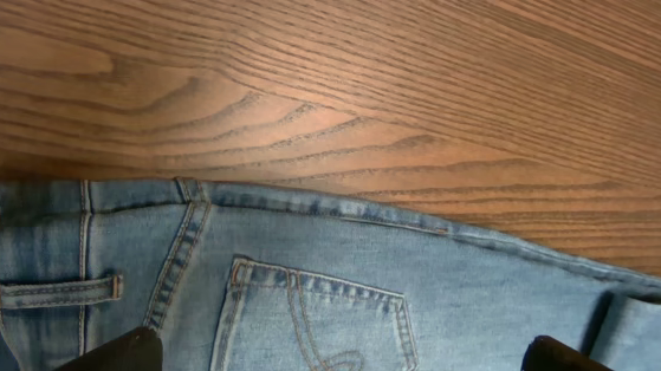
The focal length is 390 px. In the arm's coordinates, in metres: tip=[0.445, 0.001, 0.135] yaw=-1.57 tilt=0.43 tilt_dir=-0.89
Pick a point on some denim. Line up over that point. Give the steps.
Denim: at (342, 311)
Where the gripper would land: (262, 227)
Gap right in the picture: about 0.050 m
Gap up in the picture: about -0.060 m
Picture right, in the arm's axes = (cos(yaw), sin(yaw)) = (cos(-1.57), sin(-1.57)) = (0.001, -1.000)
Picture up, in the arm's axes = (-sin(yaw), cos(yaw)) = (1.000, 0.001)
Move = gap right * picture right + gap up * picture up = 0.050 * (0.001, -1.000) + (-0.060) * (1.000, 0.001) = (-0.060, -0.050) m
Goal = tip + move = (0.445, 0.001) + (-0.060, -0.050) = (0.385, -0.049) m
Distance to move = sqrt((-0.060)^2 + (-0.050)^2) = 0.078 m
Lined up to begin with (within 0.02 m)? 0.078 >= 0.02, so no
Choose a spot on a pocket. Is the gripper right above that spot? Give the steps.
Pocket: at (316, 358)
Where the gripper would land: (262, 227)
Gap right in the picture: about 0.031 m
Gap up in the picture: about -0.089 m
Picture right, in the arm's axes = (cos(yaw), sin(yaw)) = (cos(-1.57), sin(-1.57)) = (0.001, -1.000)
Picture up, in the arm's axes = (-sin(yaw), cos(yaw)) = (1.000, 0.001)
Move = gap right * picture right + gap up * picture up = 0.031 * (0.001, -1.000) + (-0.089) * (1.000, 0.001) = (-0.089, -0.031) m
Goal = tip + move = (0.445, 0.001) + (-0.089, -0.031) = (0.356, -0.030) m
Distance to move = sqrt((-0.089)^2 + (-0.031)^2) = 0.094 m
Lined up (within 0.02 m)? 0.094 >= 0.02, so no
